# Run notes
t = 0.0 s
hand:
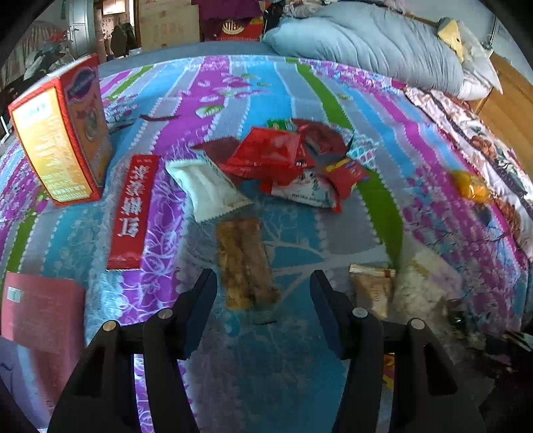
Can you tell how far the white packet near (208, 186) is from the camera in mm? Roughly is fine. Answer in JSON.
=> {"estimate_mm": 161}
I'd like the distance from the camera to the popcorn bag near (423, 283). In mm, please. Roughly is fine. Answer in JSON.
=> {"estimate_mm": 128}
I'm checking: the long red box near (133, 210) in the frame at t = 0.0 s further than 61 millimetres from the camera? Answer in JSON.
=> {"estimate": true}
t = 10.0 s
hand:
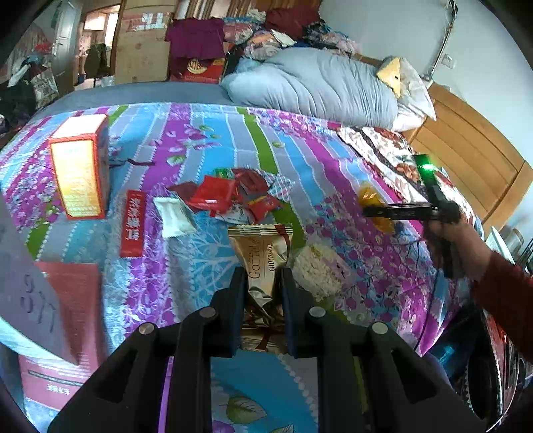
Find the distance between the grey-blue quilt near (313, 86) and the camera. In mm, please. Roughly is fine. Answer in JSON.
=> {"estimate_mm": 761}
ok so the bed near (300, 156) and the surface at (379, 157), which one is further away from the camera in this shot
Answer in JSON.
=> {"estimate": "surface at (379, 157)"}
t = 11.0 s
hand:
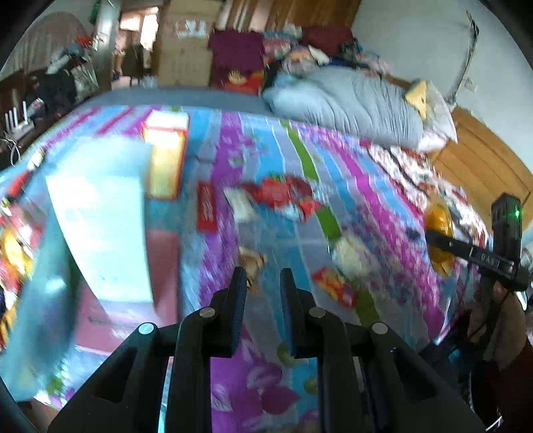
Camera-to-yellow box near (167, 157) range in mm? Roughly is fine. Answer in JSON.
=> {"estimate_mm": 286}
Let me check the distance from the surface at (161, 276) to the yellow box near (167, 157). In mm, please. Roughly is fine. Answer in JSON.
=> {"estimate_mm": 184}
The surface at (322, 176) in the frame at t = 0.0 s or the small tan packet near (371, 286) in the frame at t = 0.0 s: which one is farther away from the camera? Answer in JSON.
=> {"estimate": "surface at (322, 176) in the frame at t = 0.0 s"}
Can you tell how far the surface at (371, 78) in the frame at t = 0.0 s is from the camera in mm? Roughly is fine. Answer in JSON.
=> {"estimate_mm": 497}
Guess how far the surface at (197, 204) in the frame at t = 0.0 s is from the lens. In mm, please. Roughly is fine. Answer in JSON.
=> {"estimate_mm": 152}
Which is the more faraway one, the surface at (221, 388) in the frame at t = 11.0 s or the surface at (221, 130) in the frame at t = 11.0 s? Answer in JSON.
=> {"estimate": "surface at (221, 130) in the frame at t = 11.0 s"}
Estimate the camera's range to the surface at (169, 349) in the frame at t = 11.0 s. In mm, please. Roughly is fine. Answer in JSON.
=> {"estimate_mm": 62}
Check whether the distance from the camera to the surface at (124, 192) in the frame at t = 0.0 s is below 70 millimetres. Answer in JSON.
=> {"estimate": false}
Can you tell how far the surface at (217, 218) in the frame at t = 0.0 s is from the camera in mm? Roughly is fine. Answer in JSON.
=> {"estimate_mm": 156}
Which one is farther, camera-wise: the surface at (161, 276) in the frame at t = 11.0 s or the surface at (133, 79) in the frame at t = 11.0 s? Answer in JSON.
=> {"estimate": "surface at (133, 79) in the frame at t = 11.0 s"}
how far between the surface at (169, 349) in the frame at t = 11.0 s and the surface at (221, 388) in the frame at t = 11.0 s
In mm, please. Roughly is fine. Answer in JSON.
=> {"estimate_mm": 162}
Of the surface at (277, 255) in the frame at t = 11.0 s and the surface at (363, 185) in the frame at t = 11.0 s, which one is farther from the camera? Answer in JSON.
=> {"estimate": "surface at (363, 185) in the frame at t = 11.0 s"}
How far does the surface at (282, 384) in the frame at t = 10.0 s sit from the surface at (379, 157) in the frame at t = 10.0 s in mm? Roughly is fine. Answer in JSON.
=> {"estimate_mm": 805}
